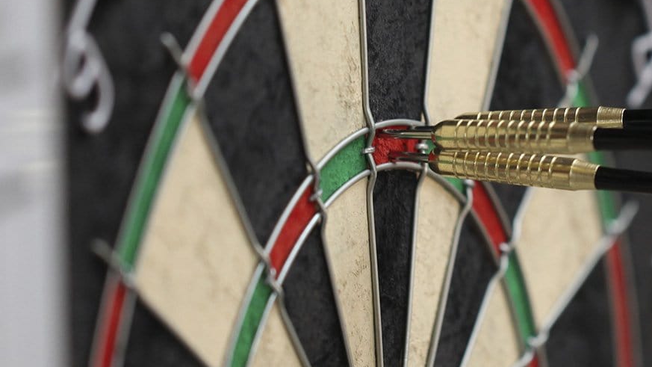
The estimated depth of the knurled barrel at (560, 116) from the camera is 554 mm.
